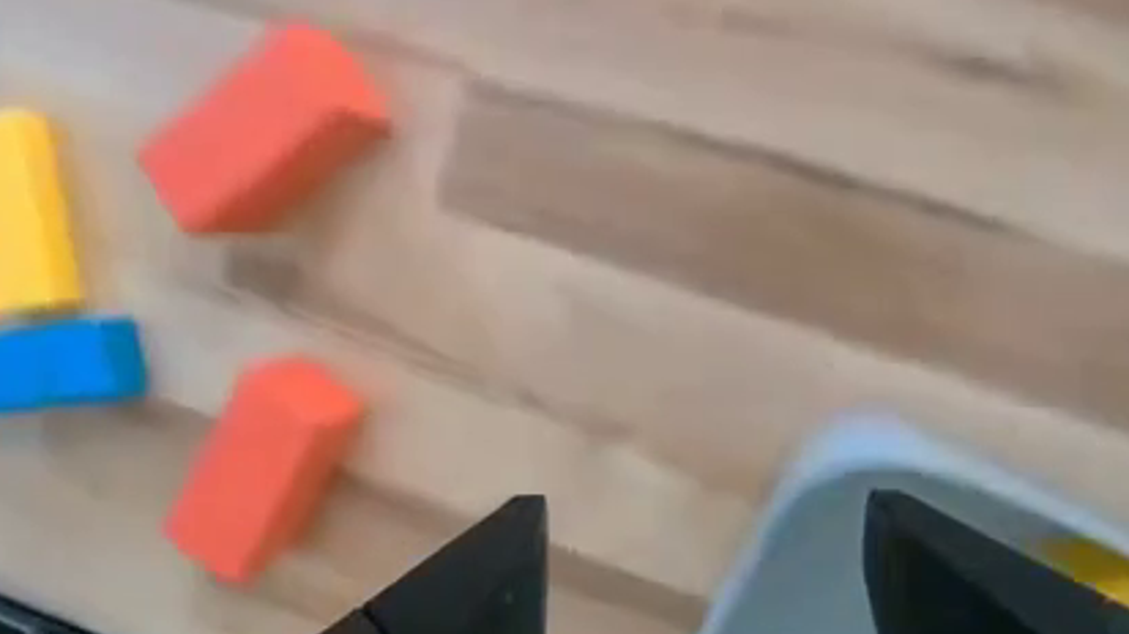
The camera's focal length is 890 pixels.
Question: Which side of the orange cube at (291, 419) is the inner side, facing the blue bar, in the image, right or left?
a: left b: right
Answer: a

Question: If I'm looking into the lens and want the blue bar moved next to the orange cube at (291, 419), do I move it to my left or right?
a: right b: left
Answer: b

